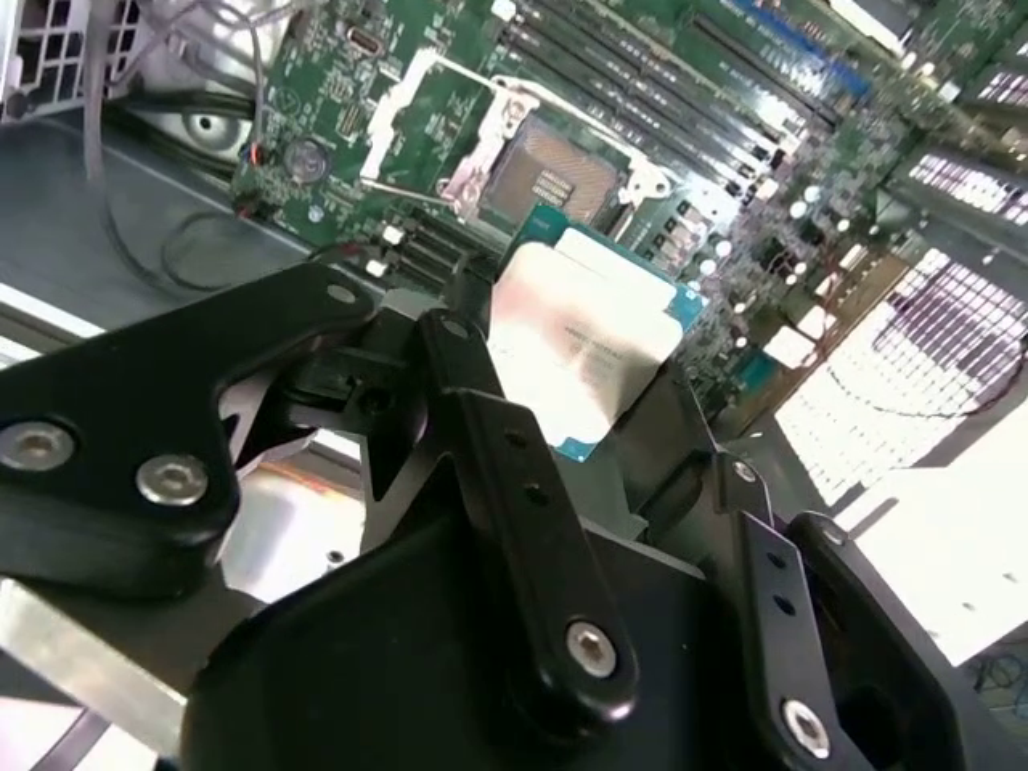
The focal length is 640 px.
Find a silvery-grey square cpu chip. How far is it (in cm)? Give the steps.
Pixel: (580, 339)
Edge pixels: (497, 281), (646, 386)
Size in the image = √((646 - 497)² + (386 - 281)²) = 182 px
Actual size ≈ 4.2 cm
Distance from the camera = focal length × actual size / size in the image = 640 × 4.2 / 182 = 14.8 cm
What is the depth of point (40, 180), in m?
0.278
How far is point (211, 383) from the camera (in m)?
0.079
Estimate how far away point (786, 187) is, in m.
0.328
